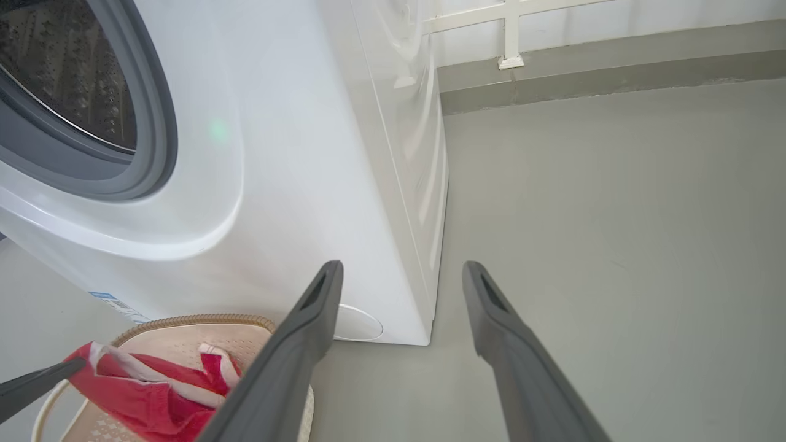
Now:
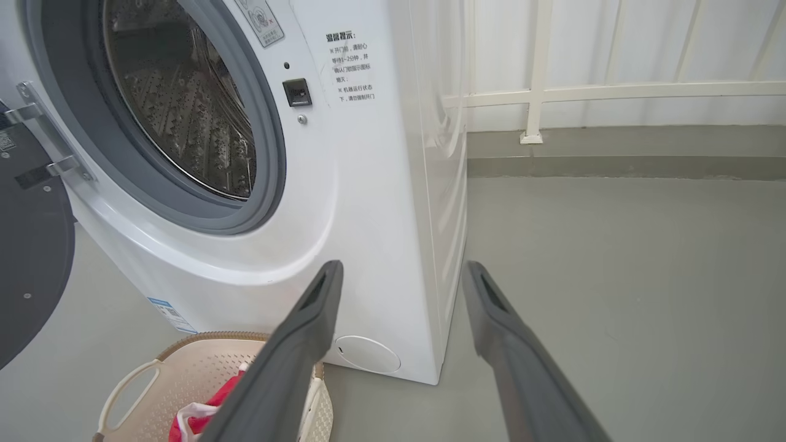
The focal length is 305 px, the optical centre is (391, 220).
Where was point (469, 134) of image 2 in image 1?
[440, 68]
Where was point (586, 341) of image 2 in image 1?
[593, 274]
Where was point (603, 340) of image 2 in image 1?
[613, 271]
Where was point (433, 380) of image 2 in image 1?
[424, 341]
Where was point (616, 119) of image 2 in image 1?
[602, 31]
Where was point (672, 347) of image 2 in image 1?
[691, 269]
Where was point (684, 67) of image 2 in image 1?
out of view
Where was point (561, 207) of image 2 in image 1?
[550, 133]
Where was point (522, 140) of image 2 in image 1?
[500, 65]
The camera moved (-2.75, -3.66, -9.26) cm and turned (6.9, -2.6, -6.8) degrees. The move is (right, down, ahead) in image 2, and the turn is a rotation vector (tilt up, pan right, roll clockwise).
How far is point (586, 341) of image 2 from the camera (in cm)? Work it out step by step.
Same point in image 1: (593, 274)
Lens distortion: small
With the camera's turn undone = (593, 274) rotated by (-6.9, 2.6, 6.8) degrees = (610, 342)
Shift in x = 610 - 586 = 24 px
Pixels from centre = 610 - 391 = 219 px
Depth = (focal length * move right - pixels from centre * move ahead) / shift = (305 * (-2.75) - 219 * (-9.26)) / 24 = (-838.75 - (-2027.94)) / 24 = 1189.19 / 24 = 49.5 cm
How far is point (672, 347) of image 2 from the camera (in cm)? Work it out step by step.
Same point in image 1: (691, 269)
Lens distortion: too large to triangulate
Estimated depth ~ 46.0 cm
